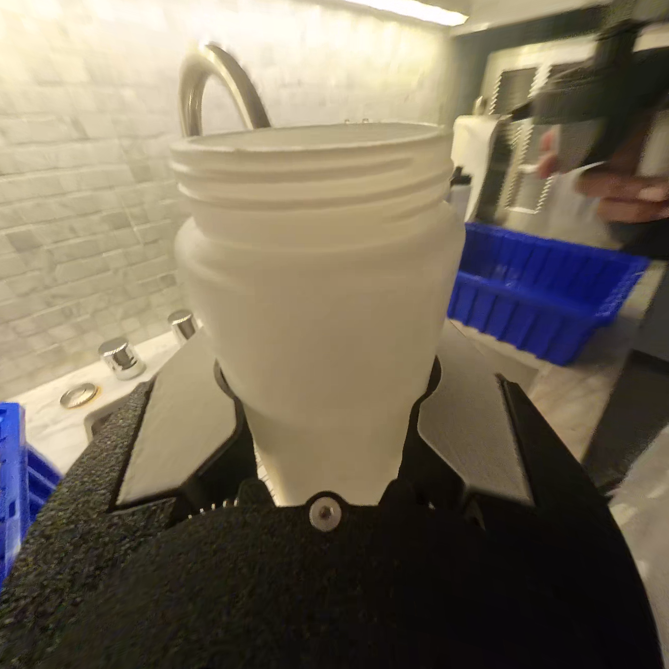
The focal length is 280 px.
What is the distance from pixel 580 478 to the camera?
6.2 cm

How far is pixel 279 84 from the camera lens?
19.54 inches

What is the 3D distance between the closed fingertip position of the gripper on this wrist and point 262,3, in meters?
0.580

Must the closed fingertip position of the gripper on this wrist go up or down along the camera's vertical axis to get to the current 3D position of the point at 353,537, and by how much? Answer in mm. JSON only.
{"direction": "down", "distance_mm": 50}

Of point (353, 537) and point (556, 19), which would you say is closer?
point (353, 537)

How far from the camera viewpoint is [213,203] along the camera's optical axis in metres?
0.047

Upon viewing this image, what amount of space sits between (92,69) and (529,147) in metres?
0.975

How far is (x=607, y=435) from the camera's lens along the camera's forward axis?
1.255 m

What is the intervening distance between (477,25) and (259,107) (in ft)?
2.444

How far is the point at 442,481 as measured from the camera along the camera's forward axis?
2.63 inches

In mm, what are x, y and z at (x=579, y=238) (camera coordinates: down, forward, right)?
(-275, 800, 698)

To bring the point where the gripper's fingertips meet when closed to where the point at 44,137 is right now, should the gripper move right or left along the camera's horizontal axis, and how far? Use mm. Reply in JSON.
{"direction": "left", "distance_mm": 359}

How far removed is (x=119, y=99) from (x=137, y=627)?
1.815ft

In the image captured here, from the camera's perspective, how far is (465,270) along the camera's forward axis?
735 millimetres

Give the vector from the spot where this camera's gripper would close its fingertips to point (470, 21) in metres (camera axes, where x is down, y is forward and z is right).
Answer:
(-0.708, 0.495, 0.313)

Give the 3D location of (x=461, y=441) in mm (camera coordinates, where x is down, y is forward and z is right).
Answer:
(27, 70, 32)

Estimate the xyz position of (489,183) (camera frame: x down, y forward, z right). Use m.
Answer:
(-0.486, 0.900, 0.497)

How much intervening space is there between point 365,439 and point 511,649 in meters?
0.045

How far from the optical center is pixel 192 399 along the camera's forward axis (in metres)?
0.080

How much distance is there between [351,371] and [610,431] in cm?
179.3

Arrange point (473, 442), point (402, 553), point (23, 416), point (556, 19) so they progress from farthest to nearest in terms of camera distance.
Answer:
1. point (556, 19)
2. point (23, 416)
3. point (473, 442)
4. point (402, 553)

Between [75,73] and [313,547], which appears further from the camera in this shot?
[75,73]

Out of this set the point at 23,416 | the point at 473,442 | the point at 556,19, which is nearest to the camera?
the point at 473,442

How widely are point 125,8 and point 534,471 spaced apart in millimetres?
598

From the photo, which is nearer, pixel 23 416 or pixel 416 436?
pixel 416 436

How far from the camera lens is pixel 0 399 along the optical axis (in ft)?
1.395

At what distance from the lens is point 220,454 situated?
6.5 cm
